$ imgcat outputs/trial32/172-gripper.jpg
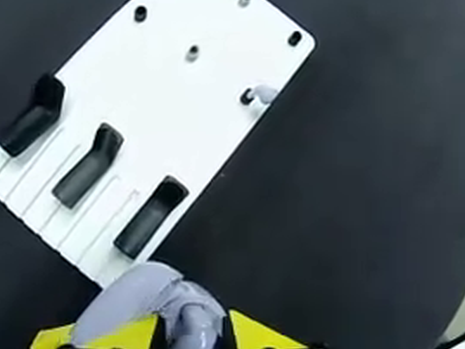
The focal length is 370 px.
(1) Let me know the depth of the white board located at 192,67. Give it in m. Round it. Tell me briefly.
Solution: That's 0.31 meters.
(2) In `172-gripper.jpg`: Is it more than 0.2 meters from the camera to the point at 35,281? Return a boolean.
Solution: true
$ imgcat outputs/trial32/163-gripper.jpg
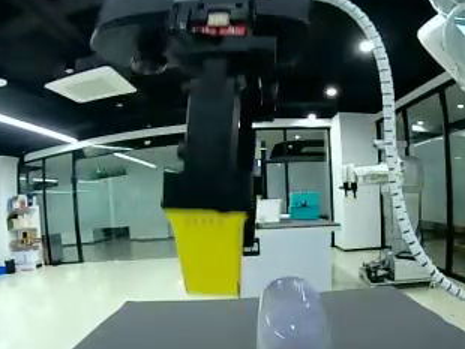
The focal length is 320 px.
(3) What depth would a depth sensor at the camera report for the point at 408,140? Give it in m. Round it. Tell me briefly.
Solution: Somewhere near 3.85 meters.
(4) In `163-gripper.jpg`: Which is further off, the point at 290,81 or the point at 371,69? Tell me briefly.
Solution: The point at 290,81 lies farther out.
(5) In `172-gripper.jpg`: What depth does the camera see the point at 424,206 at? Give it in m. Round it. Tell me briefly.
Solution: Looks like 0.36 meters.
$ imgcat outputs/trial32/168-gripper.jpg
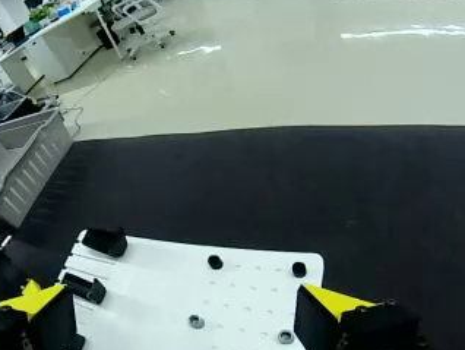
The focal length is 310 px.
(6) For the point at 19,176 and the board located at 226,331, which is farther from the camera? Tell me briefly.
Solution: The point at 19,176 is further away.
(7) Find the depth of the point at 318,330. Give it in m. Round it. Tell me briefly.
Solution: It's 0.08 meters away.
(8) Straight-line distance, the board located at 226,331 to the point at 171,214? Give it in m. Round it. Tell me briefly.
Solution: Close to 0.16 meters.
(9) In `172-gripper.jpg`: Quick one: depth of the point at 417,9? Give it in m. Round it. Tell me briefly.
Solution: It's roughly 0.40 meters from the lens.
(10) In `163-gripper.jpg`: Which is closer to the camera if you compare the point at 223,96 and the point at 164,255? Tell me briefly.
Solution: That would be the point at 223,96.
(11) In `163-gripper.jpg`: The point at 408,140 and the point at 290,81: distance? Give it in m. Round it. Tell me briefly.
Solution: Just about 1.81 meters.
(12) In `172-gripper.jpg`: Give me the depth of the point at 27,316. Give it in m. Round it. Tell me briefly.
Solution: The camera is 0.25 meters from the point at 27,316.
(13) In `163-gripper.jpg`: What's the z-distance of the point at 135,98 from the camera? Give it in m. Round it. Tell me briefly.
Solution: That's 4.44 meters.
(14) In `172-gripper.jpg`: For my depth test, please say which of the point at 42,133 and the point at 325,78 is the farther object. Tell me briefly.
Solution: That's the point at 325,78.
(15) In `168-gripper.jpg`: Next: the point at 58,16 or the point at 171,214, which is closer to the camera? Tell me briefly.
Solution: The point at 171,214, I think.
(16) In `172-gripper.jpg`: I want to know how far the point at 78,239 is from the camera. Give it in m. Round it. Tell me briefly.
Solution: 0.27 meters, roughly.
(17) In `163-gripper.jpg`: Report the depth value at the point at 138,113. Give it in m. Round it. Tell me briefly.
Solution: That's 4.98 meters.
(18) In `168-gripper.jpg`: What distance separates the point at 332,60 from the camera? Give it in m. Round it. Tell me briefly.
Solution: Roughly 1.84 meters from the viewpoint.
